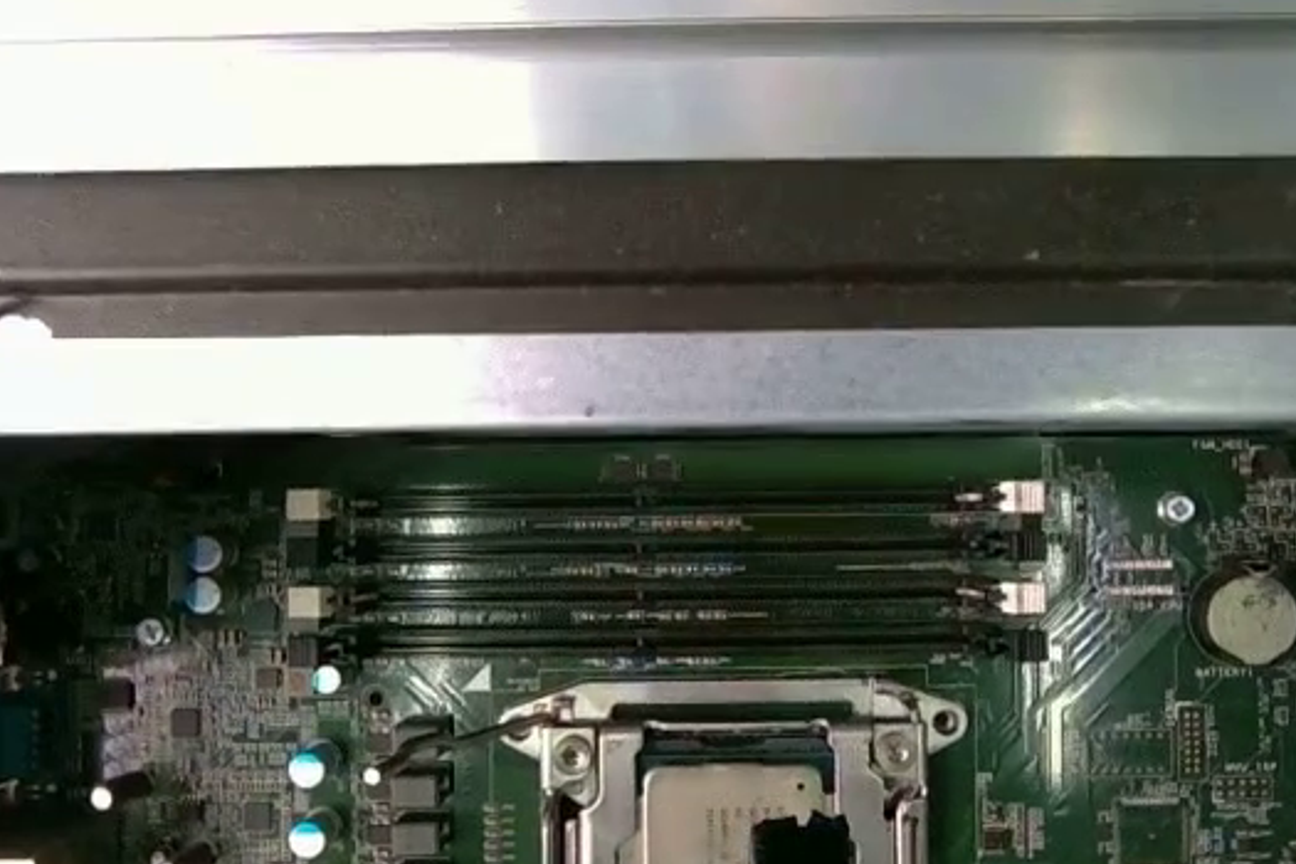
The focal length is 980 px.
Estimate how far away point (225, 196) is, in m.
0.068
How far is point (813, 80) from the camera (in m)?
0.241
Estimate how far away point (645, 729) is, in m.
0.212
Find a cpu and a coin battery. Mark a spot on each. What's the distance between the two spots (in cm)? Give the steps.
Cpu: pixel (694, 840), depth ≈ 20.8 cm
Coin battery: pixel (1237, 615), depth ≈ 21.0 cm
Difference in the image plane ≈ 12.7 cm
Depth difference = 21.0 − 20.8 = 0.2 cm
Distance = √(difference in the image plane² + depth difference²) = √(12.7² + 0.2²) = 12.7 cm
